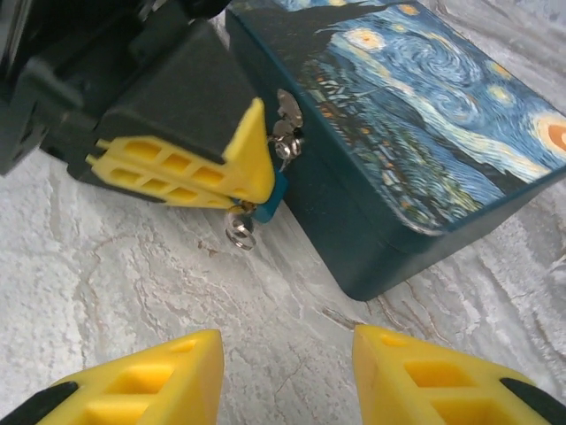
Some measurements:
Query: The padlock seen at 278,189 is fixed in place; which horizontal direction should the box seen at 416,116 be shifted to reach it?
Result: Left
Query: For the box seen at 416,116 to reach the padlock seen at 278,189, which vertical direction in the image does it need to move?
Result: Down
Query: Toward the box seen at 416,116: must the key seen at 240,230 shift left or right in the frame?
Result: Right
